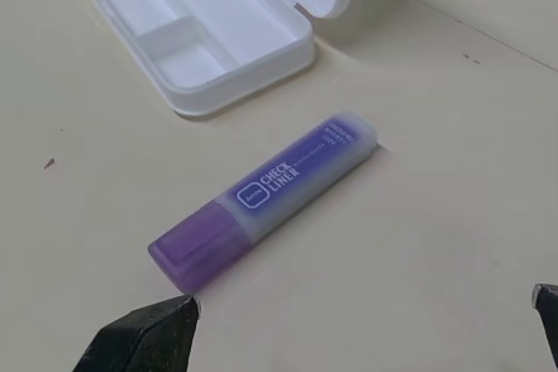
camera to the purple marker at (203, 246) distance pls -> 201 mm
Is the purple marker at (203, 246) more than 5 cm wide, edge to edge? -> Nope
